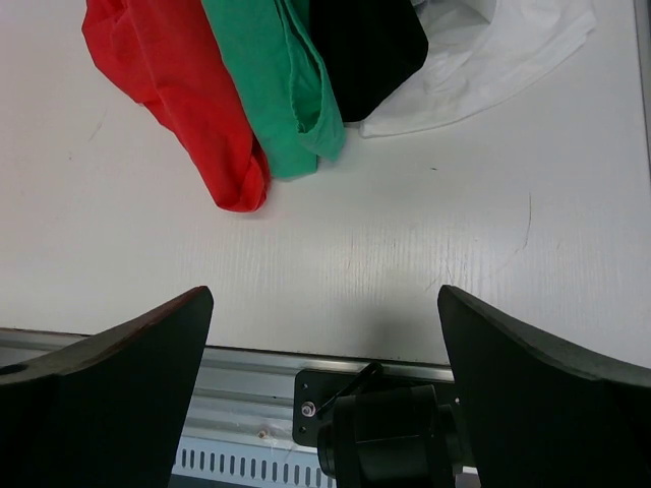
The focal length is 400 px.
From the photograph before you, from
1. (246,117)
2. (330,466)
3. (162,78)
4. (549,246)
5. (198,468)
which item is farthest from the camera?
(198,468)

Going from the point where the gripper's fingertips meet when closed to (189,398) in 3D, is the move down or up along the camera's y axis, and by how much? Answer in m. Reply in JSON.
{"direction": "down", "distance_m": 0.031}

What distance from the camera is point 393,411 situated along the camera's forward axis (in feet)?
0.786

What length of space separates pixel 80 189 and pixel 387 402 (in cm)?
41.7

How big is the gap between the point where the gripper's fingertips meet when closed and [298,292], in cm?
24.9

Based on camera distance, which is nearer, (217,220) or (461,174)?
(461,174)

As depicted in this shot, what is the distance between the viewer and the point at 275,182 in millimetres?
410

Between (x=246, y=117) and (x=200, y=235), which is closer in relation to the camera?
(x=246, y=117)

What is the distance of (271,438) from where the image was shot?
0.385 m

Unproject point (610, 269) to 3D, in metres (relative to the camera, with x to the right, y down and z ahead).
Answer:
(0.250, 0.018, 0.346)

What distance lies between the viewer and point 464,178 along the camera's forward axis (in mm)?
375

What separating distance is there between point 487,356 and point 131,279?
16.32 inches

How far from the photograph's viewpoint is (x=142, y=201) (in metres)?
0.438

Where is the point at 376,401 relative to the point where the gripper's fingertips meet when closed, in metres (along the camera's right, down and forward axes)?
(0.033, 0.078, 0.099)

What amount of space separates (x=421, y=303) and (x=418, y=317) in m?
0.014

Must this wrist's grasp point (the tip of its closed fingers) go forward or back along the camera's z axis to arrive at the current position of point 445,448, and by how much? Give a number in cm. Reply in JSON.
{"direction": "forward", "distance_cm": 7.8}

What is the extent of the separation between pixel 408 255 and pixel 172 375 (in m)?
0.293

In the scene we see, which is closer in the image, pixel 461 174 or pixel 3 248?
pixel 461 174

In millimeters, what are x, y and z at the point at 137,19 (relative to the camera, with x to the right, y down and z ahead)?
(-115, -140, 239)

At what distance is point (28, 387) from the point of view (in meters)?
0.060

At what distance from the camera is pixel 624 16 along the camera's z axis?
14.17 inches

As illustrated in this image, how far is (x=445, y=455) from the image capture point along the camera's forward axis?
0.223 m

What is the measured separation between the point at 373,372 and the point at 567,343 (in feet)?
0.949

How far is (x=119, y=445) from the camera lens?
86mm

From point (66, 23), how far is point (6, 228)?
10.16 inches

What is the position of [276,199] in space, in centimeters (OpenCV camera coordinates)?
(-5.2, -5.1, 40.8)

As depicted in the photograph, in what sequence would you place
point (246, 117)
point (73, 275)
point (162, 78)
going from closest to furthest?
point (162, 78)
point (246, 117)
point (73, 275)
